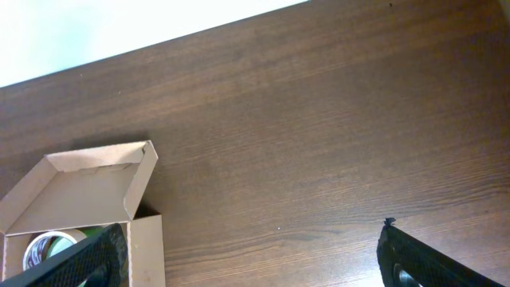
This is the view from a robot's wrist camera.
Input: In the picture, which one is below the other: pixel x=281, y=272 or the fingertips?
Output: pixel x=281, y=272
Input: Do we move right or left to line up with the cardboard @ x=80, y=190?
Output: left
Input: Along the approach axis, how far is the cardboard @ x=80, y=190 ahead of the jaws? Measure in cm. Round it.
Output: 28
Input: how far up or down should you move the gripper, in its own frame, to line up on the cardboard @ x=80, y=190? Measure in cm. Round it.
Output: down: 18
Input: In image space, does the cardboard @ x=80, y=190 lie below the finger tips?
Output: no
